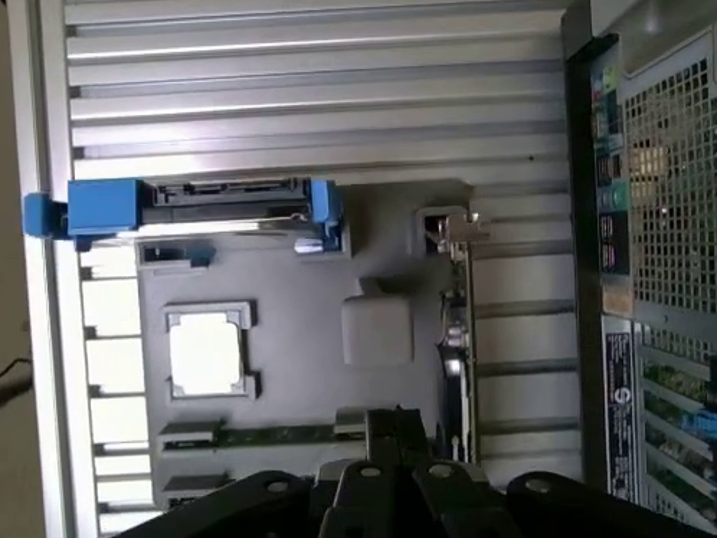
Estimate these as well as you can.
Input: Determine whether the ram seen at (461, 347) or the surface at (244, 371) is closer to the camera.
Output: ram seen at (461, 347)
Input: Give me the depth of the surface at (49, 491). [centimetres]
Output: 37.4
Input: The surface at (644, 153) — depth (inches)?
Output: 11.7
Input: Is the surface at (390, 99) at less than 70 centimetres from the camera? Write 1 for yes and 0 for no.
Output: 1
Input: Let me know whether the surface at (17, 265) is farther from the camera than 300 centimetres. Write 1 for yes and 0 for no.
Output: 0
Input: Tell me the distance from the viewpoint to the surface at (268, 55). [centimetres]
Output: 36.8
